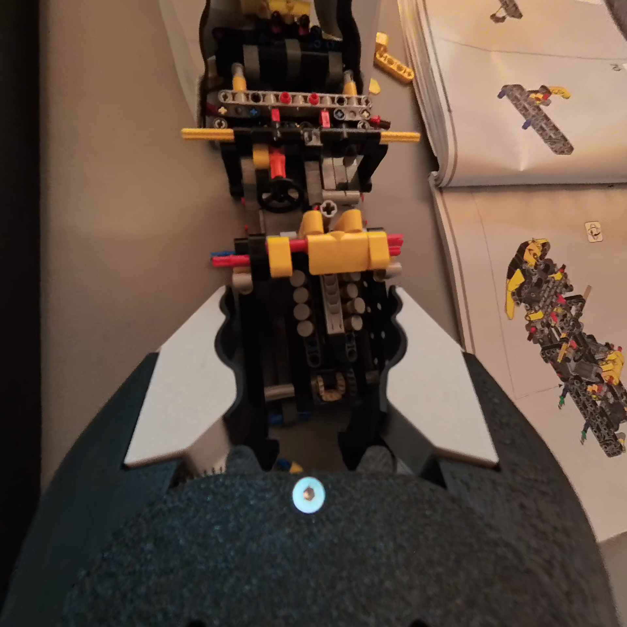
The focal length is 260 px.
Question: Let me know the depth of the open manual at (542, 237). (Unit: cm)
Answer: Its depth is about 19.7 centimeters.

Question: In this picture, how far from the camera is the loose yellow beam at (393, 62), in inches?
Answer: It's 7.5 inches away.

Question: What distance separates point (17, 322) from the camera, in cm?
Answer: Around 12.6 centimeters.

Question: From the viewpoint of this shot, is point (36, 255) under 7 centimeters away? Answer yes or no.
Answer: no

